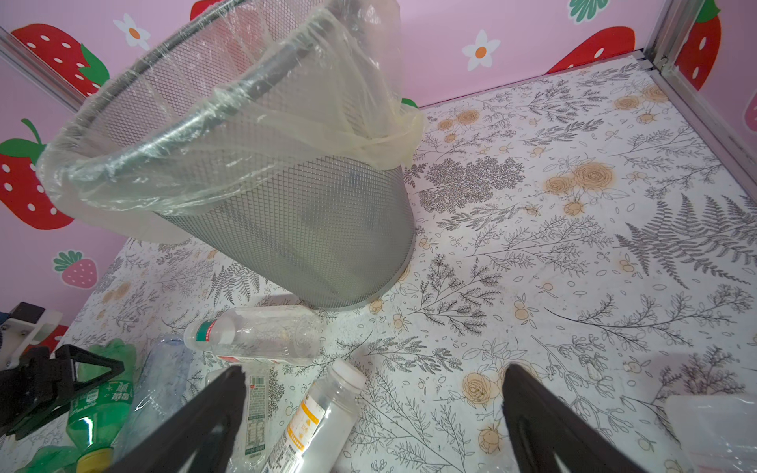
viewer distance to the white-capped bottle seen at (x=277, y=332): 0.36 m
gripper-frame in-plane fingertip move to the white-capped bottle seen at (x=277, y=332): 0.13 m left, 0.19 m down
